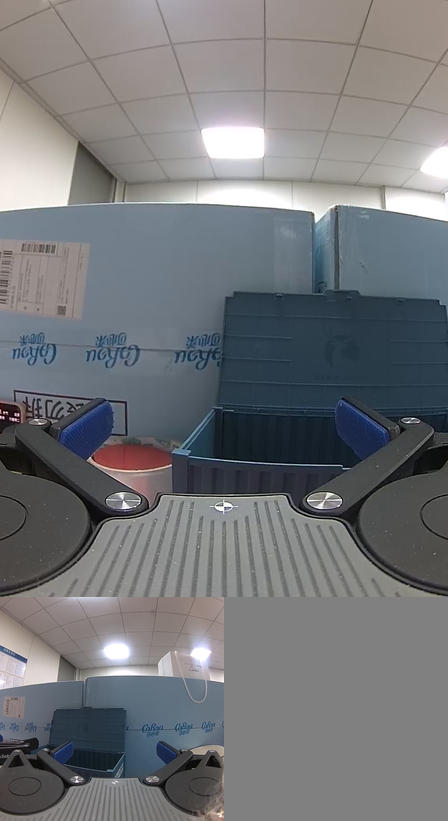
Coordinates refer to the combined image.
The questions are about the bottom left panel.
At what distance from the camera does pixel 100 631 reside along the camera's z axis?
2363 mm

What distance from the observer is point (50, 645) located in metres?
2.753

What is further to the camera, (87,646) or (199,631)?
(87,646)

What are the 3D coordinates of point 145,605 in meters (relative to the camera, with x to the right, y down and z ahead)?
(0.535, -1.701, 1.546)

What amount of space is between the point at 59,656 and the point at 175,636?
10.198 ft

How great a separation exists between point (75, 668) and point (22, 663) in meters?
2.436

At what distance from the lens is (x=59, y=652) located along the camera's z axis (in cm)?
317.4

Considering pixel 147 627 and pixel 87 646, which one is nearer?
pixel 147 627

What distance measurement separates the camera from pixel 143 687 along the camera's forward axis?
318 millimetres

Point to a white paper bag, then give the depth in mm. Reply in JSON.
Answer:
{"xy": [184, 667], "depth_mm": 329}

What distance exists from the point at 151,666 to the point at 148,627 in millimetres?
1965

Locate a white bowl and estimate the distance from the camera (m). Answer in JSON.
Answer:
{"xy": [203, 749], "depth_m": 0.267}

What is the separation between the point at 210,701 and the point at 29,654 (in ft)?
9.698

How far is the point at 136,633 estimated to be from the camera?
7.901ft

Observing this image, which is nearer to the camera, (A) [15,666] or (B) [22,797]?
(B) [22,797]

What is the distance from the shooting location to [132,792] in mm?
47

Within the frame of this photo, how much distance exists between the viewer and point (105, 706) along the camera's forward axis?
1.059 feet

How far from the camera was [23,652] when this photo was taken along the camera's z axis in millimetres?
1942

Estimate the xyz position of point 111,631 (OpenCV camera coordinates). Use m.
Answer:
(-0.012, -1.650, 2.408)
